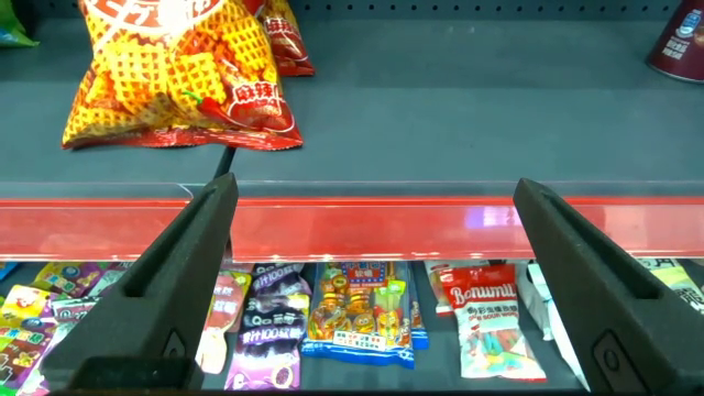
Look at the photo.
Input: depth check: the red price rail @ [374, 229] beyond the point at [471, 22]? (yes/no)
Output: no
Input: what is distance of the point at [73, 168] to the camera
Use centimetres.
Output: 21.2 cm
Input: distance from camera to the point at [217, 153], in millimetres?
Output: 222 mm
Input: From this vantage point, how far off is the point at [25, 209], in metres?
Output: 0.195 m
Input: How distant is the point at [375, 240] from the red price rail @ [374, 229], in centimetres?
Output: 0.7 cm
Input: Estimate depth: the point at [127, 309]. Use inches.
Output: 2.8 in
